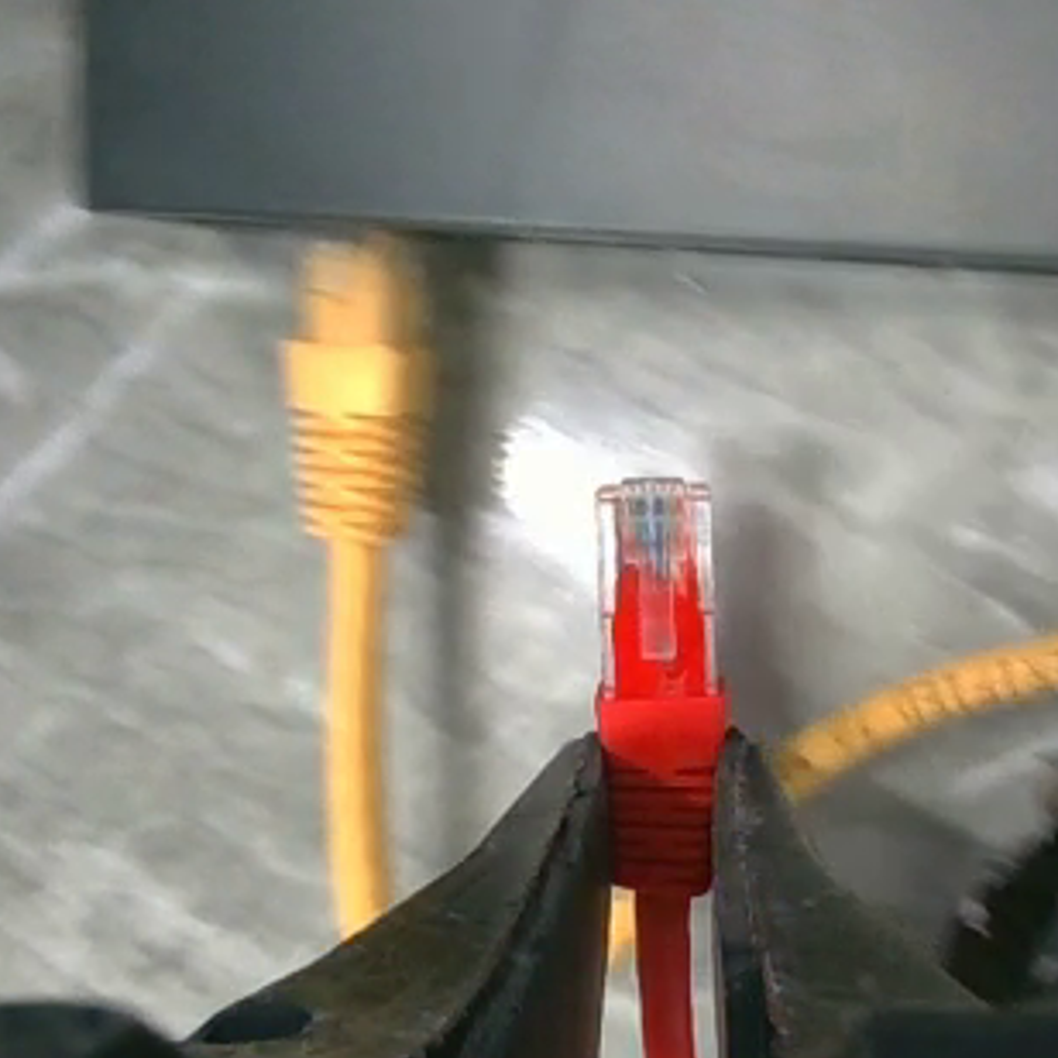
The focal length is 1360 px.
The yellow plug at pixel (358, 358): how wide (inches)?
It measures about 0.6 inches.
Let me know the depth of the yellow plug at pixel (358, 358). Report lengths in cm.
14.6 centimeters.
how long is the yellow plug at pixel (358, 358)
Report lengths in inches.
1.3 inches.
